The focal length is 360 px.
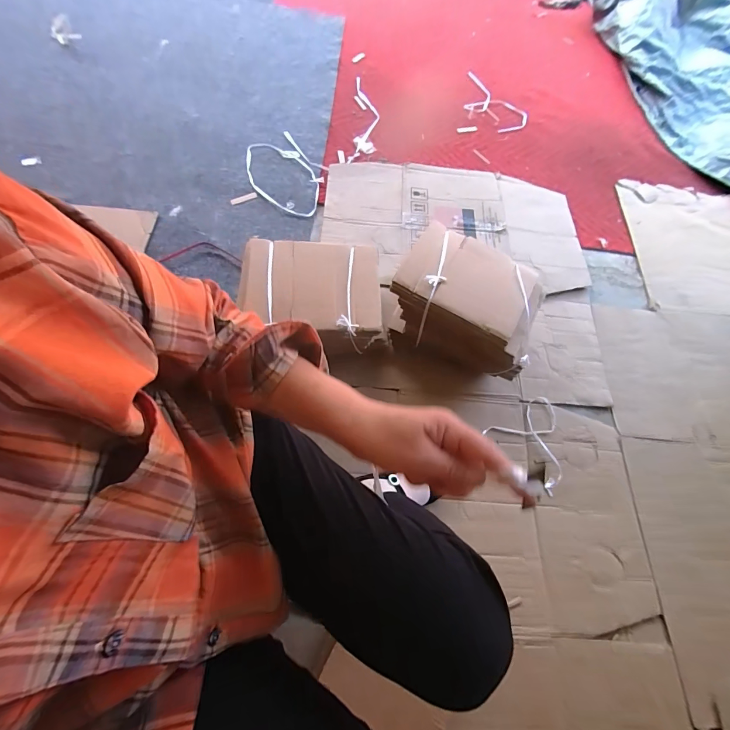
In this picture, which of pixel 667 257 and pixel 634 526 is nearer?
pixel 634 526

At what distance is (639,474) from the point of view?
786 mm

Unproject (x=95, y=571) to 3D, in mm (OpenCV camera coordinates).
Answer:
(-154, 118, 203)

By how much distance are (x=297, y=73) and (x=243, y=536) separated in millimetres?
1471

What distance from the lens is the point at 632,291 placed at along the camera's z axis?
3.230 feet

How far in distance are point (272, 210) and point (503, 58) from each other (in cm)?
110.2

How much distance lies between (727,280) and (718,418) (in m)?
0.447

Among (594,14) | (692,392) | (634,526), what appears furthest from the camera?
(594,14)

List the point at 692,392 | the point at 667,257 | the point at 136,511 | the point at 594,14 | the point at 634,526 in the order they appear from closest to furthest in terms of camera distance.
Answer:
the point at 136,511 < the point at 634,526 < the point at 692,392 < the point at 667,257 < the point at 594,14

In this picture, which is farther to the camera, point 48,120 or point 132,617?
point 48,120

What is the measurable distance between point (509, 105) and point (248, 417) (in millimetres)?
1428

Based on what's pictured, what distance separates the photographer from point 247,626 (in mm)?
333

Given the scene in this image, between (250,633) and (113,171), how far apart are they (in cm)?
123.2

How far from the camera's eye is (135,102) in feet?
3.652

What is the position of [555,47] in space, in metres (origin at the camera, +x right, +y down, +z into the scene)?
(0.753, -1.253, 1.406)

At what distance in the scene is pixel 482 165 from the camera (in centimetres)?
115.8

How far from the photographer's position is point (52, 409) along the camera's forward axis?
0.519ft

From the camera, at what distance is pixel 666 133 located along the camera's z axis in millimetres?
1237

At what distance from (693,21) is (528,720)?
2295 mm

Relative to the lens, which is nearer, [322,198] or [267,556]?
[267,556]

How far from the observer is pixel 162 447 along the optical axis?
0.209 metres

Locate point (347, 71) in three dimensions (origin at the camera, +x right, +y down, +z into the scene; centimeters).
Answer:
(-6.3, -106.5, 129.2)

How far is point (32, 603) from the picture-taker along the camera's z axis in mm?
178
